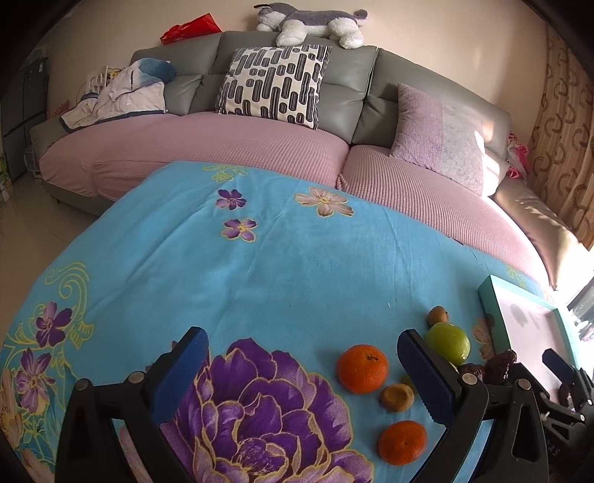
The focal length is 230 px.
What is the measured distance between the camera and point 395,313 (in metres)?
0.213

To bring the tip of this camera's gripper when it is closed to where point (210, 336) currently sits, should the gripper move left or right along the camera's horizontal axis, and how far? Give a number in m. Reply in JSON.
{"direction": "left", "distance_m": 0.069}

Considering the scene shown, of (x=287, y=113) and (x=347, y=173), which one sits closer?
(x=347, y=173)

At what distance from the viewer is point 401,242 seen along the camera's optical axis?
0.982 ft

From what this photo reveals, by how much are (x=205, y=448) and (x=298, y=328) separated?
0.121 metres

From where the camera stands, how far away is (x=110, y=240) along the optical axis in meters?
0.192

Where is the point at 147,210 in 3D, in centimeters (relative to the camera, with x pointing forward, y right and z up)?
(23.9, -19.7, 6.6)

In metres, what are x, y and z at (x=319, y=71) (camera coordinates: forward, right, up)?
(0.629, 0.068, 0.709)

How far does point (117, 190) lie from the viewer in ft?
1.512

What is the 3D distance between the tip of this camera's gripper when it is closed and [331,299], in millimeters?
85

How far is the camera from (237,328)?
0.170 m

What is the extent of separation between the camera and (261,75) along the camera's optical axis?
0.591 metres

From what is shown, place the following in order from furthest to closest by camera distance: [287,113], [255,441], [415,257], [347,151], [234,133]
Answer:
[347,151] → [287,113] → [234,133] → [415,257] → [255,441]

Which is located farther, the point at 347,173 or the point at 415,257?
the point at 347,173

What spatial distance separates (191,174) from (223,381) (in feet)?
1.024

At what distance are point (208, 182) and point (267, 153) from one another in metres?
0.196

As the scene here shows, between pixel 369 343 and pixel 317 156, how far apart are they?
1.500 ft

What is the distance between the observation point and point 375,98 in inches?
29.12

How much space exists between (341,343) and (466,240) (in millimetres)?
409

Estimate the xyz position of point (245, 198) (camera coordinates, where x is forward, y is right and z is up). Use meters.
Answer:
(0.295, -0.076, 0.086)

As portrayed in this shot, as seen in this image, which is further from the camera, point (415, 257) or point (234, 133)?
point (234, 133)

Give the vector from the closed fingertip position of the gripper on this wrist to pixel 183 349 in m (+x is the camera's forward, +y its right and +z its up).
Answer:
(-0.048, -0.050, -0.002)

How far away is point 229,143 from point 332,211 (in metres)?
0.330

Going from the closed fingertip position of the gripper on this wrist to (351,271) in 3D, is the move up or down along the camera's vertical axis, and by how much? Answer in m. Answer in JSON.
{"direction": "up", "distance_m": 0.025}

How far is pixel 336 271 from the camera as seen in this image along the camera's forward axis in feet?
0.778

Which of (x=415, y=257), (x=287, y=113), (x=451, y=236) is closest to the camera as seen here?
(x=415, y=257)

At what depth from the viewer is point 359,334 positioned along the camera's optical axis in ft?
0.620
